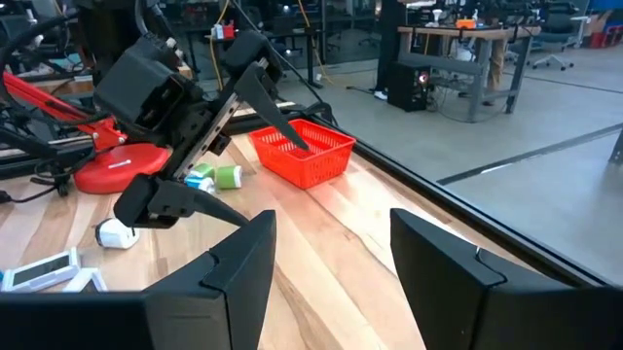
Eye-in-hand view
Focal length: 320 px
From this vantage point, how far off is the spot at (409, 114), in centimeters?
340.6 centimeters
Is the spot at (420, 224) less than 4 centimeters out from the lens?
no
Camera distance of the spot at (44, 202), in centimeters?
47.2 centimeters
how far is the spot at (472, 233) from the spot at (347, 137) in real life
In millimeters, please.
231 millimeters
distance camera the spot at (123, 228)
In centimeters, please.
36.2 centimeters
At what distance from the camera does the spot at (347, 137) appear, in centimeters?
51.0 centimeters
